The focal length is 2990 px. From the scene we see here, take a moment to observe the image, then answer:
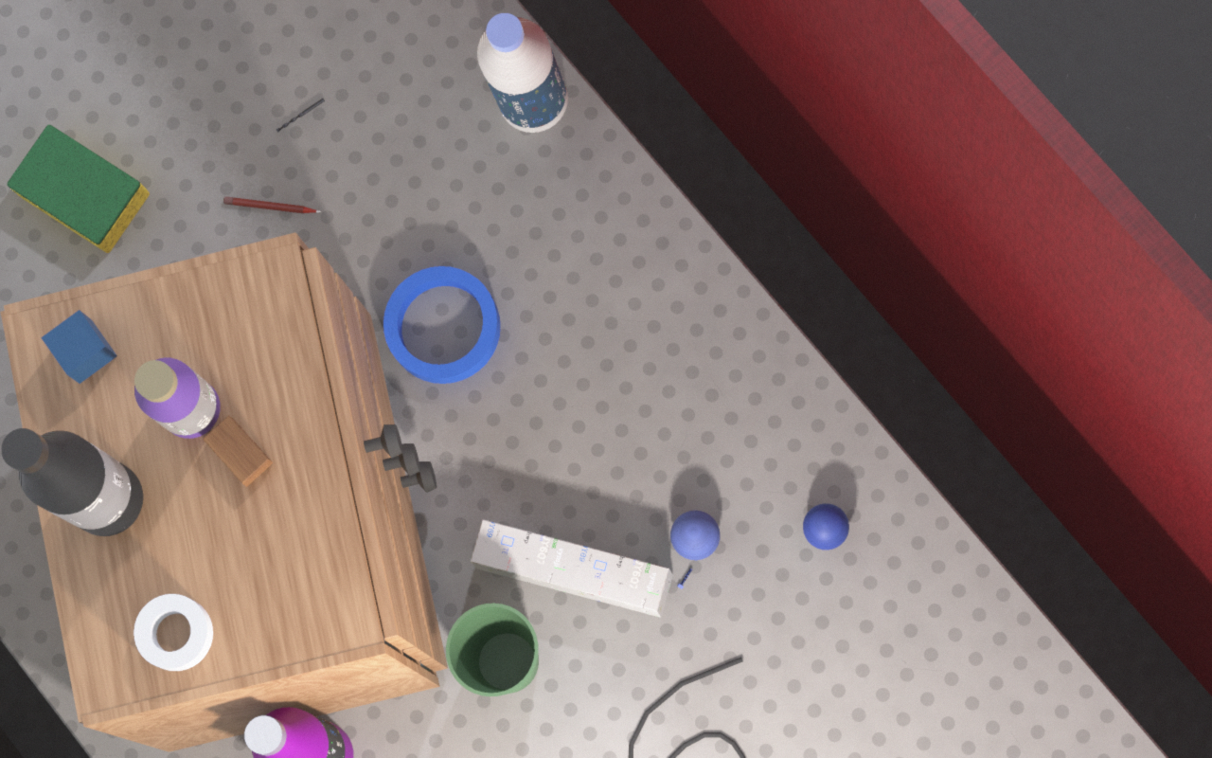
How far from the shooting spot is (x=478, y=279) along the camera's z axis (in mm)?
2626

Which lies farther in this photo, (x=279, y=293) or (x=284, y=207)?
(x=284, y=207)

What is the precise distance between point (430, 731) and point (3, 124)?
0.683 metres

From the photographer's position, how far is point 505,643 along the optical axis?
2.582m

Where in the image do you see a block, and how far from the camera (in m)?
[238, 451], 2.341 m

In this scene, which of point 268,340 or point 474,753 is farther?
point 474,753

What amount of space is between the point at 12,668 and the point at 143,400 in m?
1.068

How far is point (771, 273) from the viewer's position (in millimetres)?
3260

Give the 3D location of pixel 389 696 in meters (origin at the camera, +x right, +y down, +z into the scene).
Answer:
(-0.186, 0.273, 2.574)

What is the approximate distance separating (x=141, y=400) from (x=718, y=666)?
1.898 feet

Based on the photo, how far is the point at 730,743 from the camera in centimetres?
254.6

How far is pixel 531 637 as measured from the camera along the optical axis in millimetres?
2509

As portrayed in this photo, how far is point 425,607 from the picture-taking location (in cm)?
252.7

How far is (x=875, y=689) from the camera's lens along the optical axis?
8.356 feet

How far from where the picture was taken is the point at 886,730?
253.9cm

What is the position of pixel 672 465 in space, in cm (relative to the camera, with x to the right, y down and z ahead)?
(5.8, 7.5, 260.2)

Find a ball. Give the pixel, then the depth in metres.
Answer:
[826,526], 2.538 metres

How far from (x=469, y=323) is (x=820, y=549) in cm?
37.2
